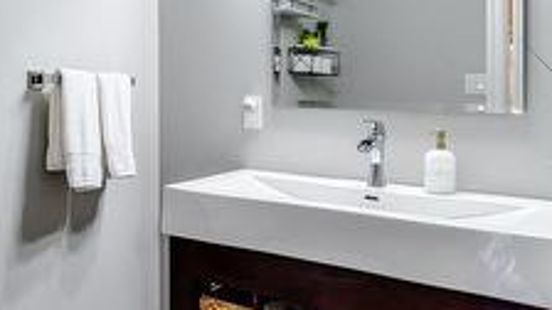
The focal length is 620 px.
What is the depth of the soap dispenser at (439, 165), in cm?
176.5
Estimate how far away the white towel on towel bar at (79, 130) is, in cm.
197.6
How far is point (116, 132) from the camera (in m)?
2.09
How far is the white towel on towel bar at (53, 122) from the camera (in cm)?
197.6
